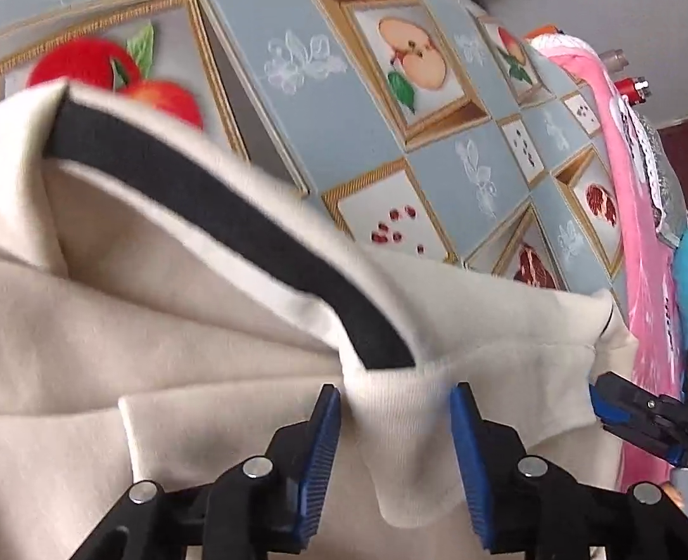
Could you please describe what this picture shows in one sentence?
A gripper with black and blue jaws is positioned over a beige fabric item with a black stripe, lying on a surface with a fruit-patterned covering, with something pink nearby.

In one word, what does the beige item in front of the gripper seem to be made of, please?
Fabric

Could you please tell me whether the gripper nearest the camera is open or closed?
It is open.

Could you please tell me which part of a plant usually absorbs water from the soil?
The roots

For this image, is pixel [239, 551] less than 0.03 meters away from the camera?
No

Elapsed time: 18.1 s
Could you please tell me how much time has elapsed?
The elapsed time is 18.1 seconds.

Give the 3D distance separating the spot seen at [643, 302] and the spot seen at [79, 353].
About 0.573 meters

Let me know whether the spot seen at [643, 302] is farther from the camera than 0.8 meters.
No

Checking: how far is the spot seen at [79, 353] from my camera right now?
About 0.088 meters

